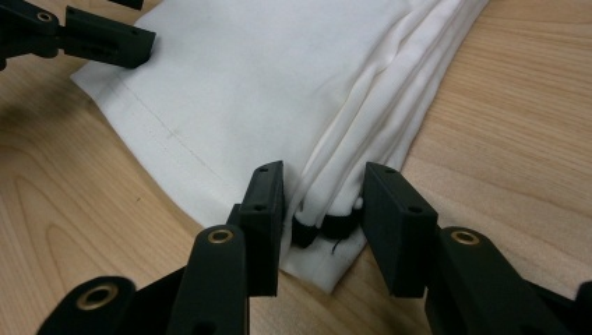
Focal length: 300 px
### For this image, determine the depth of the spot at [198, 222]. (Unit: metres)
0.106

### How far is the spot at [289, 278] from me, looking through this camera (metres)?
0.101

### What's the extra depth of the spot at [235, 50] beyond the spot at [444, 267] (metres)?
0.084

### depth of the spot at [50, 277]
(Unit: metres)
0.133

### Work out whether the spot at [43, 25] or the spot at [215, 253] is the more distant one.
spot at [43, 25]

